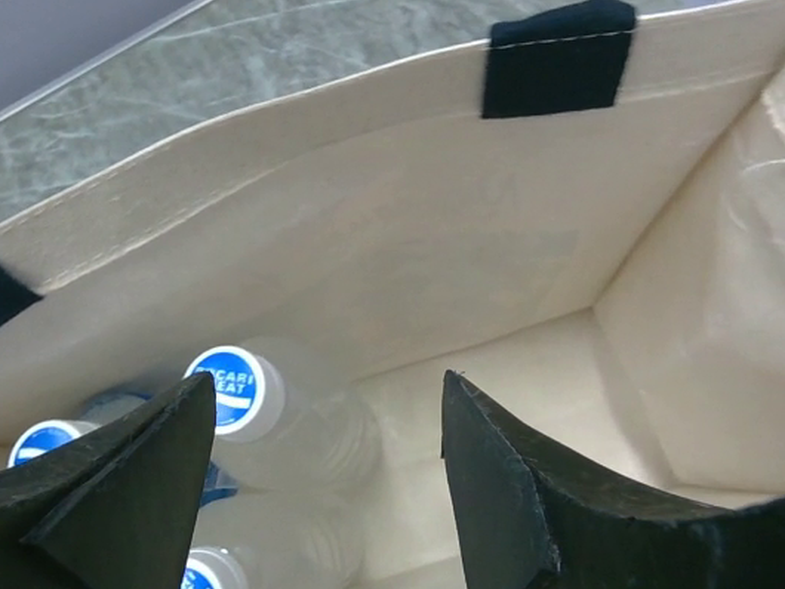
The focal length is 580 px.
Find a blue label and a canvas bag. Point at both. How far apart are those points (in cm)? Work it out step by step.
Blue label: pixel (234, 376), depth ≈ 19.0 cm
Canvas bag: pixel (599, 264), depth ≈ 29.1 cm
Gap in the image plane ≈ 16.9 cm
Depth gap = 29.1 - 19.0 = 10.1 cm
Straight-line distance = √(gap in the image plane² + depth gap²) = √(16.9² + 10.1²) = 19.7 cm
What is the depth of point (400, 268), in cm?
26.7
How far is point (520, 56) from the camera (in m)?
0.154
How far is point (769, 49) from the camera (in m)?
0.155
